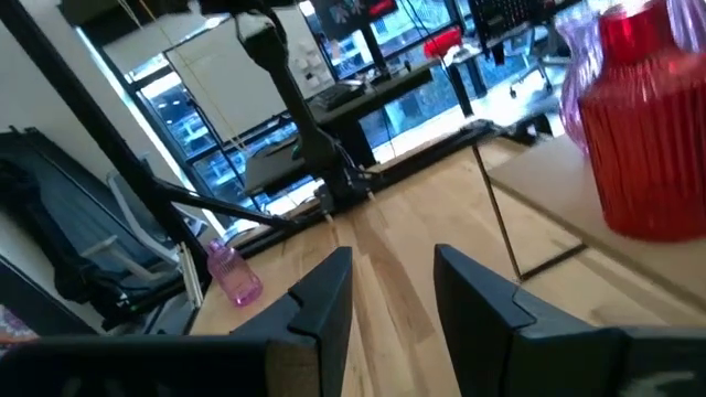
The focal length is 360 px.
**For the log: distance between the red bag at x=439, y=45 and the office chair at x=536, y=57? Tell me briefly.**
About 122.6 cm, straight-line.

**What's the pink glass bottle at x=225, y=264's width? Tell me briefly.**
It measures about 5.6 cm.

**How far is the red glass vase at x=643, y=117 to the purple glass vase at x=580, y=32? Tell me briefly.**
They're about 11.4 cm apart.

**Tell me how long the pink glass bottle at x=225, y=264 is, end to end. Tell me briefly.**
around 13.0 cm

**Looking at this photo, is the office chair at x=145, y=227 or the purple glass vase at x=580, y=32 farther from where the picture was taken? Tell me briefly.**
The office chair is deeper.

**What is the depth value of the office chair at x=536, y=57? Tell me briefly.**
Looks like 344.9 cm.

